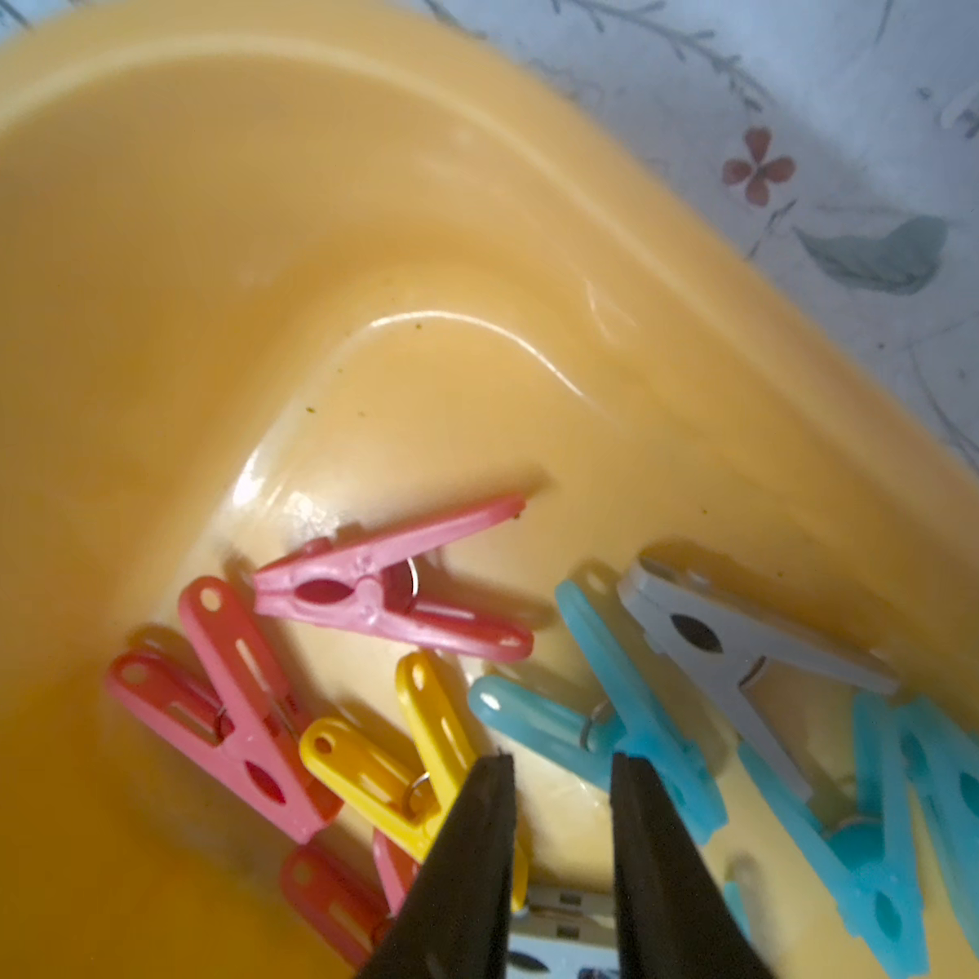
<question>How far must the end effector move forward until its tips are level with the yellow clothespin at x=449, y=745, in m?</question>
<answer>0.016</answer>
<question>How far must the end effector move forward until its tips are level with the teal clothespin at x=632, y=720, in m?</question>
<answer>0.016</answer>
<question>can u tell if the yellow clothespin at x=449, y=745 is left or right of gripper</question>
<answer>left</answer>
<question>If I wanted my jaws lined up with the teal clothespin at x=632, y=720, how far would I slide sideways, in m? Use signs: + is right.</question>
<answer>0.014</answer>
